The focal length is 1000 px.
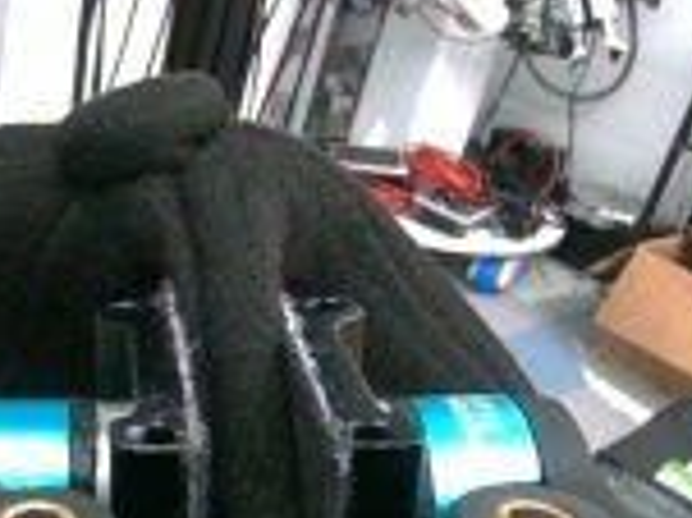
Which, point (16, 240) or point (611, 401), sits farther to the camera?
point (611, 401)

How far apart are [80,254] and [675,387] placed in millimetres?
2576

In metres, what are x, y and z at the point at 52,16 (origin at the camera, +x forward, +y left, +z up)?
(1.742, 0.522, 0.438)

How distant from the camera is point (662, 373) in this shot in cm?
258.5

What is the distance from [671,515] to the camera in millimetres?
1404

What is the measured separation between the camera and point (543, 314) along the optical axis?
285.0cm

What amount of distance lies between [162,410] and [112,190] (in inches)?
2.14

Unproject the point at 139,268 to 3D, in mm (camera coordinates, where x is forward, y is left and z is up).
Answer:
(123, 26, -1)

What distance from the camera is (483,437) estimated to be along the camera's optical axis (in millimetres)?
87

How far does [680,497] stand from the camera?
142.0 cm

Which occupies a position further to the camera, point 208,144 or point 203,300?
point 208,144

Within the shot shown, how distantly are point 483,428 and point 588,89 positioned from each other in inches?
127.76

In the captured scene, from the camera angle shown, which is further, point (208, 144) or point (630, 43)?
point (630, 43)

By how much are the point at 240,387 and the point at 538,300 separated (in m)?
2.882

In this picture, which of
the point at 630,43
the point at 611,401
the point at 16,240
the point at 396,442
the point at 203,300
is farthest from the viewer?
the point at 630,43

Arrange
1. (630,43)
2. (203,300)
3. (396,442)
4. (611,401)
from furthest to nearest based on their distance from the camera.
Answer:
(630,43) → (611,401) → (203,300) → (396,442)

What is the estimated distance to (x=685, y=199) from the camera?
3173 mm

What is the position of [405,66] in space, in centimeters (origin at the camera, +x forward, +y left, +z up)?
(292.4, -14.9, 53.6)

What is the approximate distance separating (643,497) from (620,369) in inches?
50.54

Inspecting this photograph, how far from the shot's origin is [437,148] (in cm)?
297.3

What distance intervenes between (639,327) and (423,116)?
33.37 inches

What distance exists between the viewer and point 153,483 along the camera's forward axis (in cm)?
7.8

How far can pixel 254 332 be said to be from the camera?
10.2 centimetres
